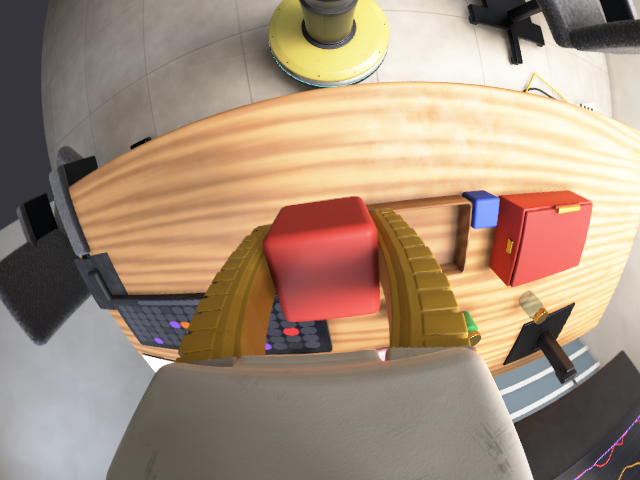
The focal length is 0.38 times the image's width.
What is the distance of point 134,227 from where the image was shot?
18.93 inches

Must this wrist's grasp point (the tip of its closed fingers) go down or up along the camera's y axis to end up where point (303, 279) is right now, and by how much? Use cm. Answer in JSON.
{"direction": "down", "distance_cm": 2.3}

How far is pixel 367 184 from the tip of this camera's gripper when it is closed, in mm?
287

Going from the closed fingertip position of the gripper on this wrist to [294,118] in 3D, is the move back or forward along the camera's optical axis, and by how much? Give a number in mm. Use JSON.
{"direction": "forward", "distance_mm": 210}

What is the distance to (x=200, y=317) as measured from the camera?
0.271ft

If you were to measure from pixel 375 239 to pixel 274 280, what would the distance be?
0.190 feet

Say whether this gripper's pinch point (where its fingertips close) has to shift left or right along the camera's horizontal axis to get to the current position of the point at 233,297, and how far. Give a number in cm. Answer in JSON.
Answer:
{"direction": "left", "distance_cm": 3.9}

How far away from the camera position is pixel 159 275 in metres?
0.539

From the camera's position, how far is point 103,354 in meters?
1.315

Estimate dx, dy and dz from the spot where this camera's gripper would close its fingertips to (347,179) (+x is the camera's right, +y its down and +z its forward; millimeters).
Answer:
(46, -106, 255)

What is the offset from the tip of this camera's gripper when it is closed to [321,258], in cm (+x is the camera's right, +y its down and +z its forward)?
(-0.3, 1.1, -4.7)

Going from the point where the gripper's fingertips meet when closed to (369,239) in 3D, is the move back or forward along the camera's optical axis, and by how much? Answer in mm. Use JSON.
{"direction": "back", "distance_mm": 52}

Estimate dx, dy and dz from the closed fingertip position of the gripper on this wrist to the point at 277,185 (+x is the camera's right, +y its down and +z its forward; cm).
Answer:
(-8.1, -9.8, 26.4)

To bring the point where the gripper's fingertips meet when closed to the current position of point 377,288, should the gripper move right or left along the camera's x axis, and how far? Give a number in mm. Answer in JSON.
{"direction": "right", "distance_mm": 28}

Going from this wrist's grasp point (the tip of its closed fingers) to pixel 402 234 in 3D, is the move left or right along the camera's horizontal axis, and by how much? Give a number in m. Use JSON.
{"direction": "right", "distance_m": 0.038}

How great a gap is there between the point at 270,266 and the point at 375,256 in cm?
5.5

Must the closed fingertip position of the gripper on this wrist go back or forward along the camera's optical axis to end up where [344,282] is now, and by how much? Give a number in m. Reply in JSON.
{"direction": "back", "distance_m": 0.041}

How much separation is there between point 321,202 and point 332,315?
7.3 cm

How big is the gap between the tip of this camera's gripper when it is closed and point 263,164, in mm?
301

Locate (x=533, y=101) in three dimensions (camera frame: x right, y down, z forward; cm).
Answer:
(46.1, -29.9, 31.5)
